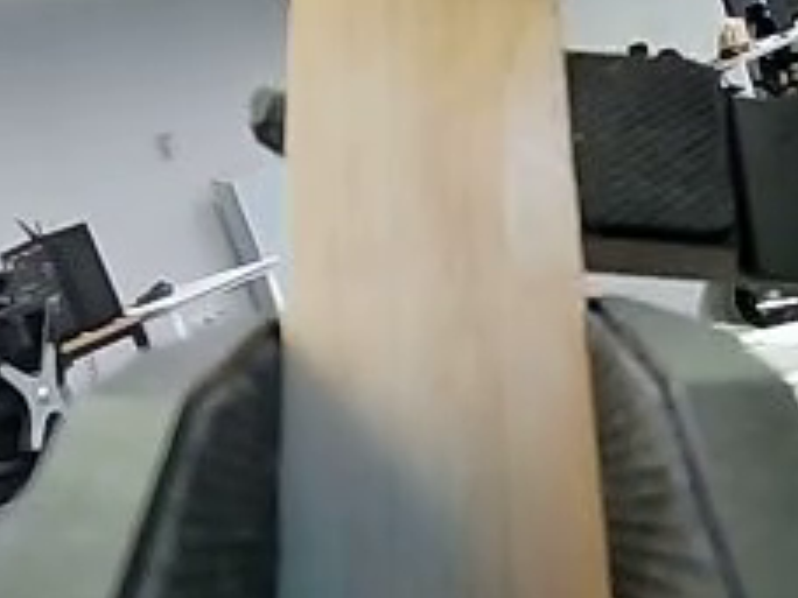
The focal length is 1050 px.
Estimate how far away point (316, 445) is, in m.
0.090
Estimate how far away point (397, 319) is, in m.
0.092
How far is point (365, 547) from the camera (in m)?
0.087
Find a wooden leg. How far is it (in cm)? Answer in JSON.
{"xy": [411, 29], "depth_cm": 9.9}
